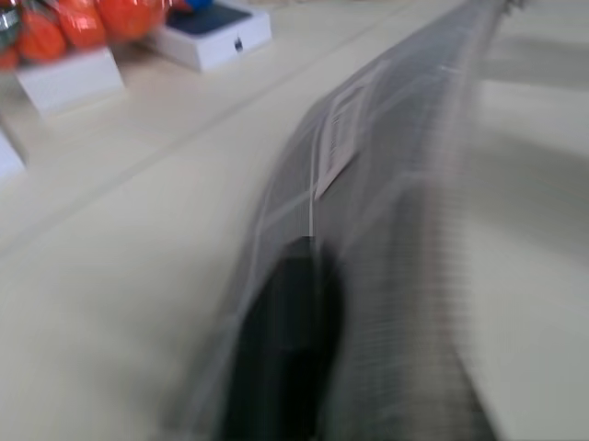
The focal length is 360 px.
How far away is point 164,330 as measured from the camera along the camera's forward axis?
0.505ft

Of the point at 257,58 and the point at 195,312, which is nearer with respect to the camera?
the point at 195,312

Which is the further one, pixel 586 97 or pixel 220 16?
pixel 220 16

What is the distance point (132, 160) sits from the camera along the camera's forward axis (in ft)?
0.817

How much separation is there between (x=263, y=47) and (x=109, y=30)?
144 millimetres

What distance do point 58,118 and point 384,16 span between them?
350 millimetres

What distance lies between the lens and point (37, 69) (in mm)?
291

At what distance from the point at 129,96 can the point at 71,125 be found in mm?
56

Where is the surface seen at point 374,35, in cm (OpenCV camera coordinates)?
(8.2, -19.1, 36.7)

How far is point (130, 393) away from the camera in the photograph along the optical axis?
13.6 cm

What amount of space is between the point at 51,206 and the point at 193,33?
0.685 ft

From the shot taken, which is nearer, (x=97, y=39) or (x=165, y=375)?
(x=165, y=375)

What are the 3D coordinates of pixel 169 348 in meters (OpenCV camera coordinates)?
(-0.051, 0.052, 0.147)

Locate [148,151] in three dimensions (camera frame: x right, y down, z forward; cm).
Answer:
(-10.2, -5.1, 25.5)

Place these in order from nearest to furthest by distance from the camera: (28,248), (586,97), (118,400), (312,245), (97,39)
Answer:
(312,245), (118,400), (28,248), (586,97), (97,39)

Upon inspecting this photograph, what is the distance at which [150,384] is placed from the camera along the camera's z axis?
138 mm

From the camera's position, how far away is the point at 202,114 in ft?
0.931

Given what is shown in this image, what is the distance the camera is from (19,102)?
0.331 meters

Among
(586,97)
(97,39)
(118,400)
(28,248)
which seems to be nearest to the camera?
(118,400)

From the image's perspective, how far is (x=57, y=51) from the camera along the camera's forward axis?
291mm

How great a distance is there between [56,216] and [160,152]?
7.6 centimetres

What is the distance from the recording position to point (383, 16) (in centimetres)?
40.7

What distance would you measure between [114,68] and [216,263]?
244 mm
